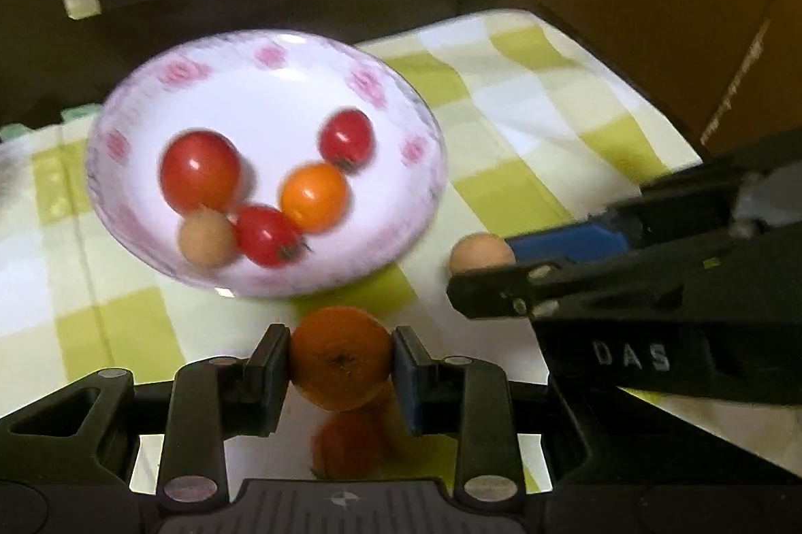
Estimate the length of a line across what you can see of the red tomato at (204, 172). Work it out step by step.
True size: about 3.8 cm
Opposite edges: (159, 172), (239, 172)
Size in the image = 239 - 159 = 80 px
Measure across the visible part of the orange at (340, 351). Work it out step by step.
True size: about 3.1 cm
Opposite edges: (340, 306), (340, 411)
Size in the image = 411 - 306 = 105 px
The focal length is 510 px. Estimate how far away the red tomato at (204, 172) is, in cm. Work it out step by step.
Distance from the camera = focal length * true size / size in the image = 510 * 3.8 / 80 = 24.2 cm
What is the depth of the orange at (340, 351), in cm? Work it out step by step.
Distance from the camera = focal length * true size / size in the image = 510 * 3.1 / 105 = 15.1 cm
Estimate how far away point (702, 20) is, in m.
0.58
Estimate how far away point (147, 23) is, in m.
0.28
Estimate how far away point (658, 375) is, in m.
0.09
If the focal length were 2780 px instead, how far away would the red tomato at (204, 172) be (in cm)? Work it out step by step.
Distance from the camera = focal length * true size / size in the image = 2780 * 3.8 / 80 = 132.1 cm
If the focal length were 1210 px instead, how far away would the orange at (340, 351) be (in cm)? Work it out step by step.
Distance from the camera = focal length * true size / size in the image = 1210 * 3.1 / 105 = 35.7 cm
